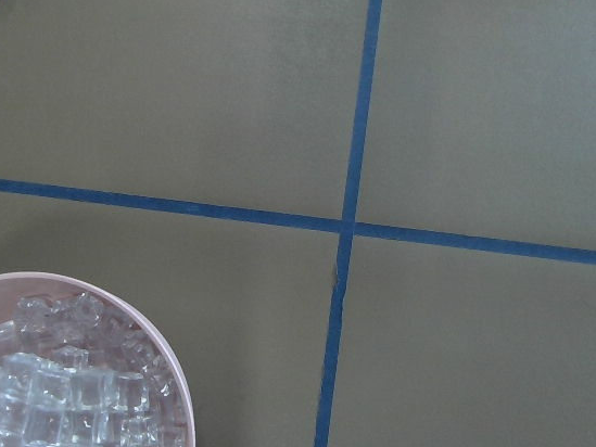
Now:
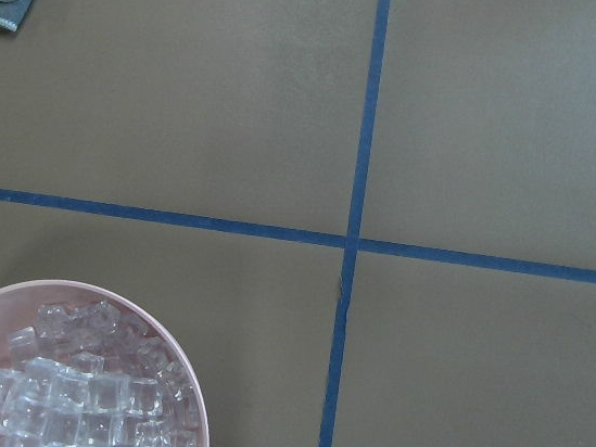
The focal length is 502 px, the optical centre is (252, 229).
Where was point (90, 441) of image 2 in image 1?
[74, 438]
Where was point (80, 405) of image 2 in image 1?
[63, 401]
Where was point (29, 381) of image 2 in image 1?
[9, 377]
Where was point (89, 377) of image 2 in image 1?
[71, 372]
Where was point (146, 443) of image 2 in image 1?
[132, 440]
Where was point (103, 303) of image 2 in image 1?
[84, 295]
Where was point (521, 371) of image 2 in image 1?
[527, 359]
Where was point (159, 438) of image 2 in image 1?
[145, 435]
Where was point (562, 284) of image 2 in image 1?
[571, 267]
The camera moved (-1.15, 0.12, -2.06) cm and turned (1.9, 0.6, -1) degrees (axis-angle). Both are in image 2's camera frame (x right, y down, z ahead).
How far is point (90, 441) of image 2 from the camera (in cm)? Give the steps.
Match in image 1: (74, 438)
Lens distortion: small
With the camera's turn undone = (74, 438) rotated by (-1.9, -0.6, 1) degrees = (62, 455)
Shift in x = 62 − 90 = -28 px
Pixels from centre = 62 − 252 = -190 px
Depth = (focal length × move right − pixels from centre × move ahead) / shift = (502 × (-1.15) − (-190) × (-2.06)) / (-28) = (-577.3 − 391.4) / (-28) = -968.7 / (-28) = 34.6 cm
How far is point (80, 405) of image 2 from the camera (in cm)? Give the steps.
Match in image 1: (63, 401)
Lens distortion: small
With the camera's turn undone = (63, 401) rotated by (-1.9, -0.6, 1) degrees = (51, 417)
Shift in x = 51 − 80 = -29 px
Pixels from centre = 51 − 252 = -201 px
Depth = (focal length × move right − pixels from centre × move ahead) / shift = (502 × (-1.15) − (-201) × (-2.06)) / (-29) = (-577.3 − 414.06) / (-29) = -991.36 / (-29) = 34.2 cm
